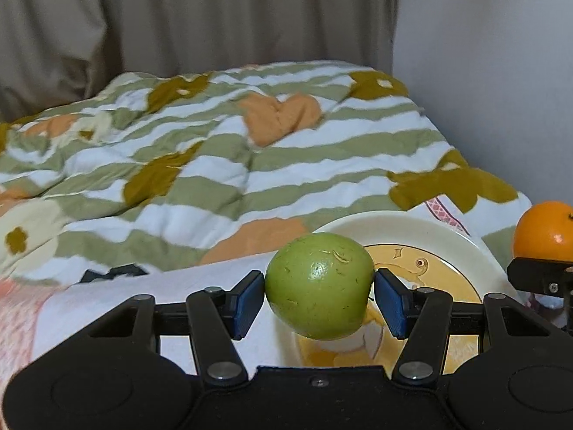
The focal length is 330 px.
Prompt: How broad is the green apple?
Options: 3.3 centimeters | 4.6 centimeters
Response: 4.6 centimeters

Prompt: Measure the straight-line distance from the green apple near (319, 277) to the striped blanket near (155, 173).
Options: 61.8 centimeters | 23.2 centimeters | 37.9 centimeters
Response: 61.8 centimeters

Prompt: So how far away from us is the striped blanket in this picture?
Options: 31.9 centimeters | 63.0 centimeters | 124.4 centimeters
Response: 63.0 centimeters

